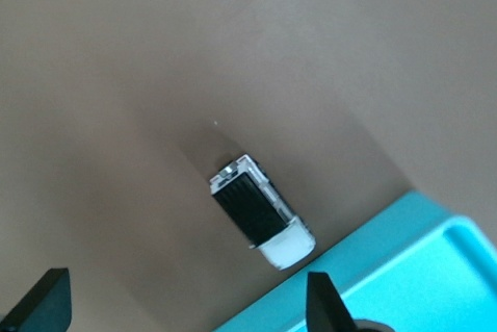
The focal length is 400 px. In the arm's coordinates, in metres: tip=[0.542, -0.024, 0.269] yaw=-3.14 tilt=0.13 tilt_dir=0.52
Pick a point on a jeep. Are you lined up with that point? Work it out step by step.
Jeep: pixel (260, 214)
Going straight down, the gripper lands at: (235, 143)
Error right in the picture ~ 0.027 m
Error up in the picture ~ -0.059 m
Picture right, in the arm's axes = (cos(yaw), sin(yaw)) = (cos(-3.14), sin(-3.14)) = (-1.000, -0.002)
Picture up, in the arm's axes = (-sin(yaw), cos(yaw)) = (0.002, -1.000)
Move = error right * picture right + error up * picture up = 0.027 * (-1.000, -0.002) + (-0.059) * (0.002, -1.000) = (-0.027, 0.059) m
New position = tip + move = (0.542, -0.024) + (-0.027, 0.059) = (0.515, 0.035) m
Length of the move = sqrt((-0.027)**2 + 0.059**2) = 0.065 m
Lined up (within 0.02 m)? 0.065 >= 0.02, so no
